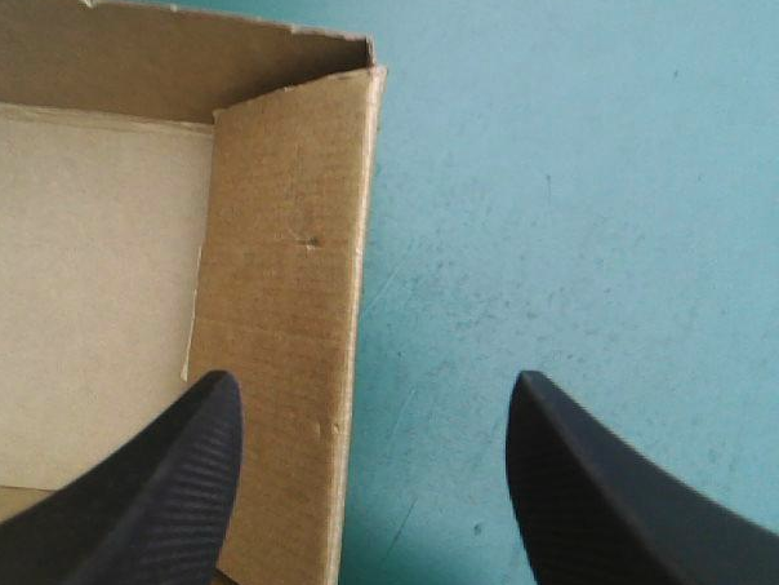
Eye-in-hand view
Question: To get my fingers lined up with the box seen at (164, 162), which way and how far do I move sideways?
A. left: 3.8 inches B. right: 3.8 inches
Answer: A

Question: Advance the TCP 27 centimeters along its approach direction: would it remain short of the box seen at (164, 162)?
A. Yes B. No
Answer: B

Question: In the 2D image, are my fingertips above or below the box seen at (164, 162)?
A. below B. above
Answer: A

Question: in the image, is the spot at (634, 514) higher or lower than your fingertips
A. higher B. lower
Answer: B

